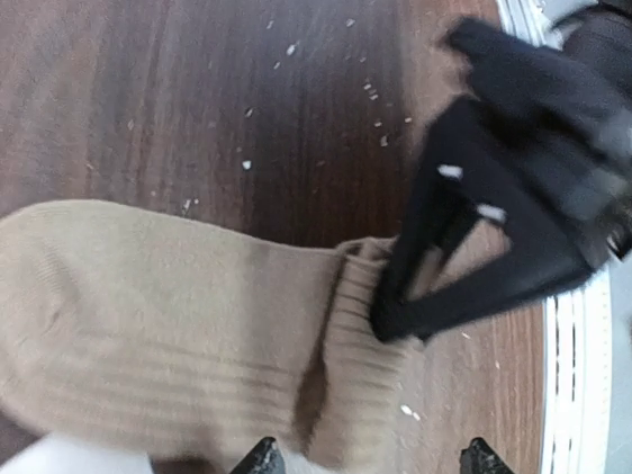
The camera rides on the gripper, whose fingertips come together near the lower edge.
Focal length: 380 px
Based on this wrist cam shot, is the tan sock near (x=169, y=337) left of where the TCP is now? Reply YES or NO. YES
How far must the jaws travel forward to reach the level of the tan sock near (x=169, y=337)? 26 mm
